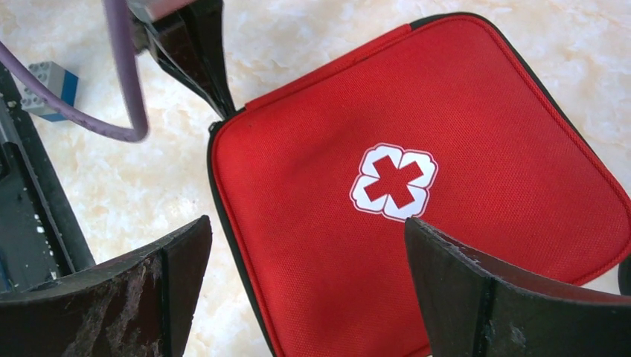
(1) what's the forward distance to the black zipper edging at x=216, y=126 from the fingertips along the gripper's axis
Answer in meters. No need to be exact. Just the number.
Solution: 0.13
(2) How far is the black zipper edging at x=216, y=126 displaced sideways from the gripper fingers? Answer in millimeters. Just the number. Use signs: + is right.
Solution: -81
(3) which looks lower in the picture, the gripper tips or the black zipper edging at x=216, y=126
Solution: the gripper tips
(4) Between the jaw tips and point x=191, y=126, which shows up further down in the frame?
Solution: the jaw tips
